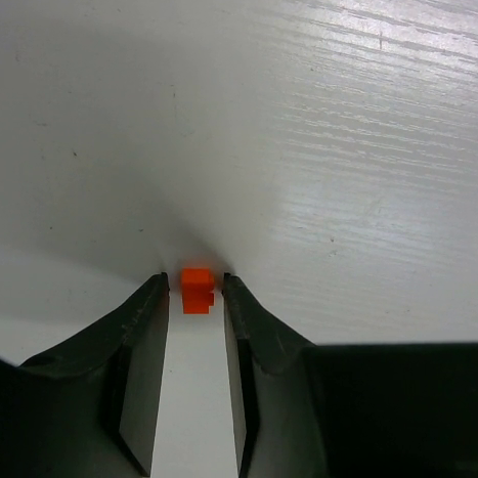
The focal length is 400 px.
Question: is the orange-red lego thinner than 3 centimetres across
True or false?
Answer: true

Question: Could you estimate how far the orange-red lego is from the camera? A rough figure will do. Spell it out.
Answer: fourteen centimetres

